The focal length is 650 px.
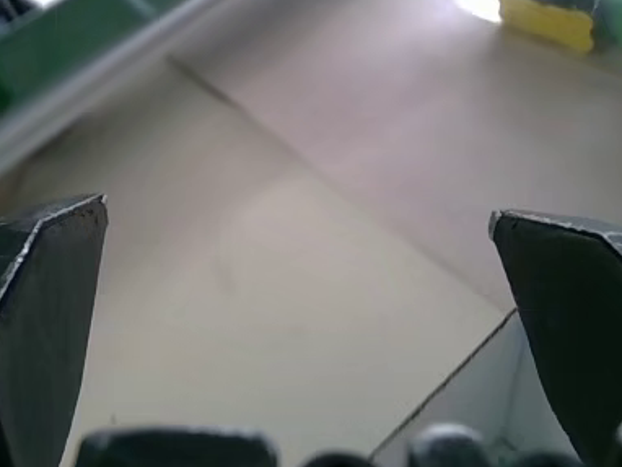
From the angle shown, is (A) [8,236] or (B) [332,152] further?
(B) [332,152]

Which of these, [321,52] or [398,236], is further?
[321,52]

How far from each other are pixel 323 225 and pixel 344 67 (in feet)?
0.478

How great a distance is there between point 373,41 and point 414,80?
0.181 feet

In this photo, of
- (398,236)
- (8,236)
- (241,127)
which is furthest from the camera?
(241,127)

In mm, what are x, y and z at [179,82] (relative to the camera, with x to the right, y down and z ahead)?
(-91, -106, 440)

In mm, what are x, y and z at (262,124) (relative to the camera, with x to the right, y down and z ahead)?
(-30, -68, 400)

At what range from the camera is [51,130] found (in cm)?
33.2

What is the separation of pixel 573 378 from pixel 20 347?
2.59 inches

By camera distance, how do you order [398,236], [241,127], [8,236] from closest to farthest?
[8,236], [398,236], [241,127]

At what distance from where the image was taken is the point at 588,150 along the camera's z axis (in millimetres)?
352

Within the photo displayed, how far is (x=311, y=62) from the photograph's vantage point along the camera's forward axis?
1.442 feet

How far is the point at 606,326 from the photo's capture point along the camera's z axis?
7.7 cm

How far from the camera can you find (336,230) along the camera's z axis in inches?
13.03

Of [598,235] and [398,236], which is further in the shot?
[398,236]

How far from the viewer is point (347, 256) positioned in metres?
0.317

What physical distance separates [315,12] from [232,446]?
0.471 m

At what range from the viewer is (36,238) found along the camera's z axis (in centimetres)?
7.1

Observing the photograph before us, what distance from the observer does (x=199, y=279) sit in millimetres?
316

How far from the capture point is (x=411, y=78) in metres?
0.414

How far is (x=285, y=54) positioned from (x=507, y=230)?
374 mm

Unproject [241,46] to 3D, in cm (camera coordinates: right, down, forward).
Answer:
(-5.0, -13.7, 46.1)

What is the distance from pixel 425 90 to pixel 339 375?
20.9 centimetres
